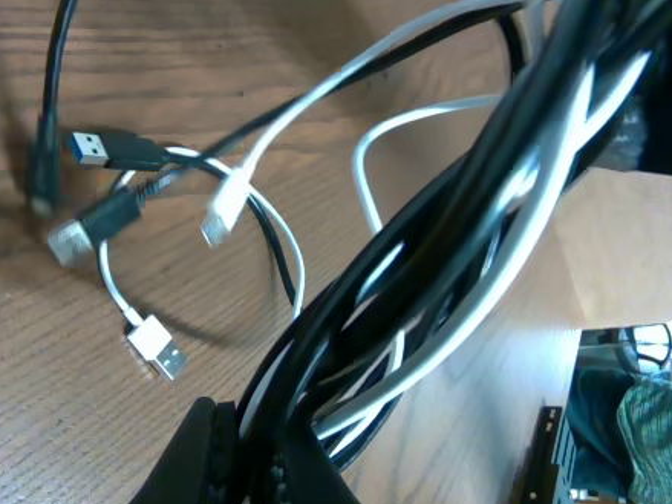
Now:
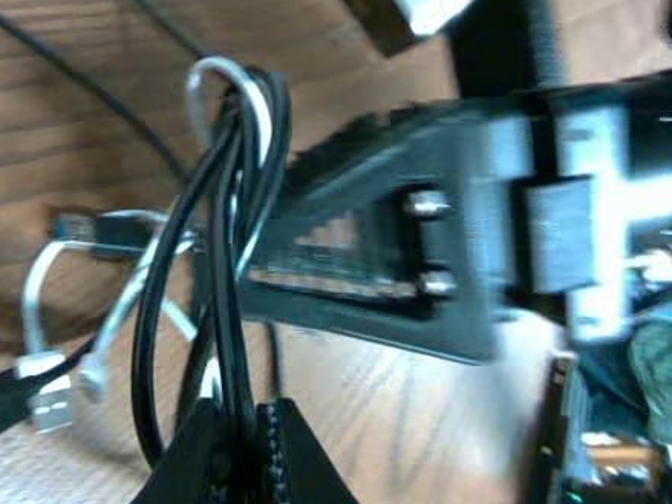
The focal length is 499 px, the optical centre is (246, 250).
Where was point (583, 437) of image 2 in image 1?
[569, 488]
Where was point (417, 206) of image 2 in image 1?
hidden
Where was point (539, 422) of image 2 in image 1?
[528, 468]
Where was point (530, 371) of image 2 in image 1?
[523, 417]
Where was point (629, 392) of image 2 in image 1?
[613, 453]
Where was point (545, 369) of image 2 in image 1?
[537, 417]
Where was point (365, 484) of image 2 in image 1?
out of view
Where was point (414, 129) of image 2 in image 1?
moved
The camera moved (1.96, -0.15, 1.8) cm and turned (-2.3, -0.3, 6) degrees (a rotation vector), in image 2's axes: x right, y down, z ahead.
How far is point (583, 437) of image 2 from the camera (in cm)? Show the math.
Match in image 1: (569, 488)
Lens distortion: small
Without the rotation = (569, 488) rotated by (2.3, 0.3, -6) degrees = (589, 430)
Disparity in y = 430 - 437 = -7 px, too small to triangulate
Estimated depth ≈ 51.4 cm
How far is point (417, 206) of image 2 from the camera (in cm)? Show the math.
Match in image 1: hidden, so can't triangulate
Estimated depth ≈ 12.0 cm
